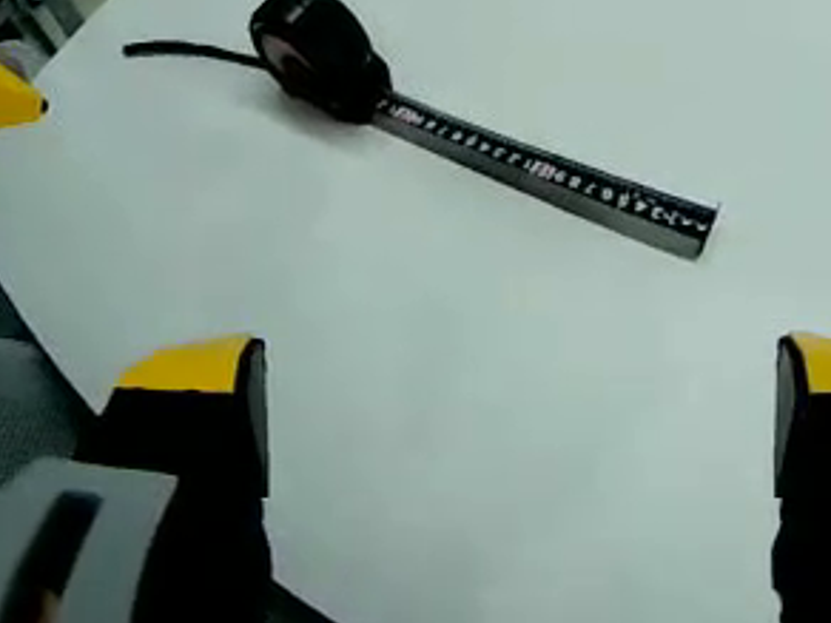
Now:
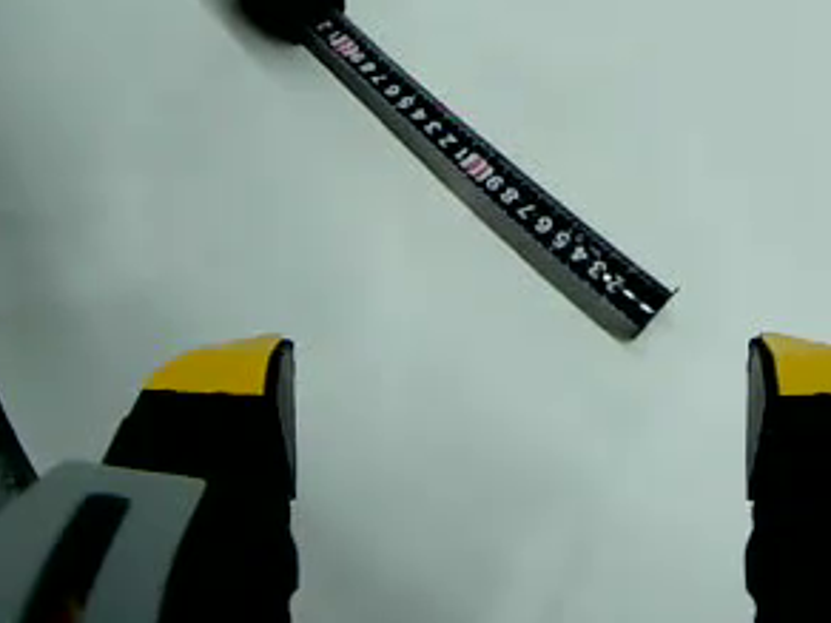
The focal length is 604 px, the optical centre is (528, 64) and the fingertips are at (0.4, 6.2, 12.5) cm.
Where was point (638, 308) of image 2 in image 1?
[696, 229]
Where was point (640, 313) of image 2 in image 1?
[699, 232]
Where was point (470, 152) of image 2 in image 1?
[534, 160]
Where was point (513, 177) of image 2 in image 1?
[572, 168]
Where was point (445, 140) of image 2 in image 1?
[512, 159]
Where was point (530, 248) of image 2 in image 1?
[604, 215]
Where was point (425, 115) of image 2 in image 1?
[489, 146]
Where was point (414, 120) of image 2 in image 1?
[483, 152]
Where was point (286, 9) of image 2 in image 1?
[351, 99]
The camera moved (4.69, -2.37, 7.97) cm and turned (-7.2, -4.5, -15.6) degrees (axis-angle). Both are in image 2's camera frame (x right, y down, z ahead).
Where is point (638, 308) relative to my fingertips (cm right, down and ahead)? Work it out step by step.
In image 1: (696, 229)
Lens distortion: significant, but it mostly cancels in the depth
Corrected for the turn = (696, 229) rotated by (7.2, 4.5, 15.6) degrees = (701, 198)
Parallax in y = 198 − 308 = -110 px
Pixels from centre = 198 − 64 = 134 px
Depth = (focal length × move down − pixels from centre × move ahead) ÷ parallax = (604 × (-2.37) − 134 × 7.97) ÷ (-110) = (-1431.48 − 1067.98) ÷ (-110) = -2499.46 ÷ (-110) = 22.7 cm
Right of the camera ≈ 4.5 cm
Down from the camera ≈ 9.9 cm
Offset = (right, down, depth) − fingertips = (4.5, 9.9, 22.7) − (0.4, 6.2, 12.5) = (4.1, 3.7, 10.2) cm
Would closing now pinch that exact spot? no
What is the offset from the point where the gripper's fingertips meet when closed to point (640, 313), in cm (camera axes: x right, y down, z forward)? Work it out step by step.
In image 1: (699, 232)
Lens distortion: significant, but it mostly cancels in the depth
Corrected for the turn = (699, 232) rotated by (7.2, 4.5, 15.6) degrees = (703, 202)
Parallax in y = 202 − 313 = -111 px
Pixels from centre = 202 − 64 = 138 px
Depth = (focal length × move down − pixels from centre × move ahead) ÷ parallax = (604 × (-2.37) − 138 × 7.97) ÷ (-111) = (-1431.48 − 1099.86) ÷ (-111) = -2531.34 ÷ (-111) = 22.8 cm
Right of the camera ≈ 4.6 cm
Down from the camera ≈ 10.1 cm
Offset = (right, down, depth) − fingertips = (4.6, 10.1, 22.8) − (0.4, 6.2, 12.5) = (4.2, 3.9, 10.3) cm
Would closing now pinch that exact spot? no
